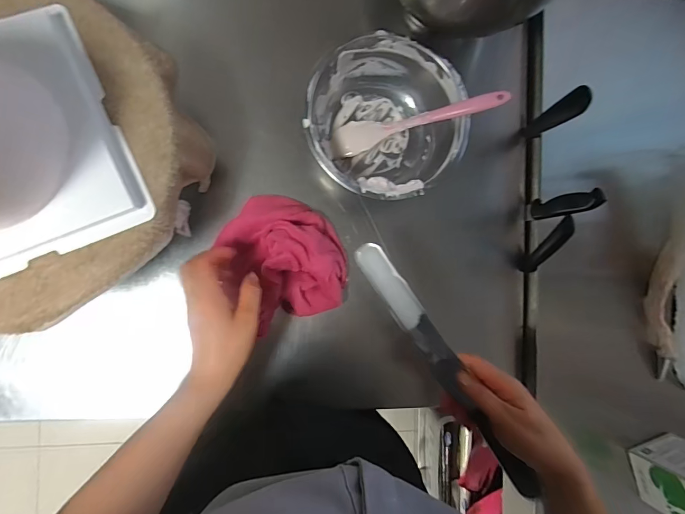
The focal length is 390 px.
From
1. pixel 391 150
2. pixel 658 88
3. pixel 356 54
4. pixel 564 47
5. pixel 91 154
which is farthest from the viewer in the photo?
pixel 564 47

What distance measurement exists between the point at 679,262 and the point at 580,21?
1.390 feet

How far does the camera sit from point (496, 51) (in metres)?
0.553

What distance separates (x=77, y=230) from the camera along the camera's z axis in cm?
31.8

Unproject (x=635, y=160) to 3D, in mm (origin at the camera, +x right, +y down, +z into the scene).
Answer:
(419, -138, 552)

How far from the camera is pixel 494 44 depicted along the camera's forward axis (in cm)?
55.5

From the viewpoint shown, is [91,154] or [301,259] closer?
[91,154]

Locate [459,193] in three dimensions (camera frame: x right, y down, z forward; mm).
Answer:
(178, -96, 588)

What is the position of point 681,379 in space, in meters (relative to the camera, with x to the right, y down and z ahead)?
(0.476, 0.172, 0.543)

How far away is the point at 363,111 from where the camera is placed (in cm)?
48.9

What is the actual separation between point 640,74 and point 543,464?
1.877 ft

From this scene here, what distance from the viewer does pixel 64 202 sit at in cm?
30.8

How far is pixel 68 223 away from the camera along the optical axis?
1.030ft

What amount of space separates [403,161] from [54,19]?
36.6 centimetres

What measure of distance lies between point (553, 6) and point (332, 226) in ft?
1.911

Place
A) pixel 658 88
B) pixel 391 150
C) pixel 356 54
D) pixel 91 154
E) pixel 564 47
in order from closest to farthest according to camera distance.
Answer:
pixel 91 154, pixel 356 54, pixel 391 150, pixel 658 88, pixel 564 47

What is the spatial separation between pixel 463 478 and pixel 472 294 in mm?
708

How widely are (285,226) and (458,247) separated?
0.920 ft

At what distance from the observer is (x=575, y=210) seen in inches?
16.61

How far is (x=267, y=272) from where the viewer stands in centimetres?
44.6

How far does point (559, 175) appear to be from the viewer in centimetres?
65.6

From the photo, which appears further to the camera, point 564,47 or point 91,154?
point 564,47

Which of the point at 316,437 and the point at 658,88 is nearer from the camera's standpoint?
the point at 316,437
